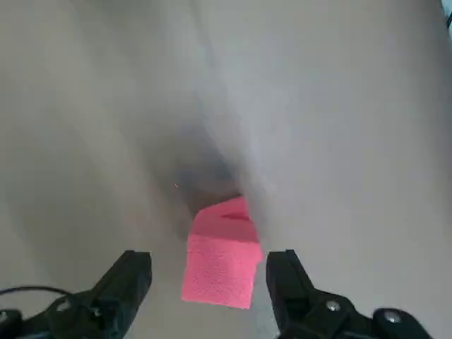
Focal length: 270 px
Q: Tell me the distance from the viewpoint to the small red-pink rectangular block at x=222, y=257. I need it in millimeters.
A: Approximately 229 millimeters.
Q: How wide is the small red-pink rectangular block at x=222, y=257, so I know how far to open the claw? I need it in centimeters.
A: Around 6 centimeters, I'd say.
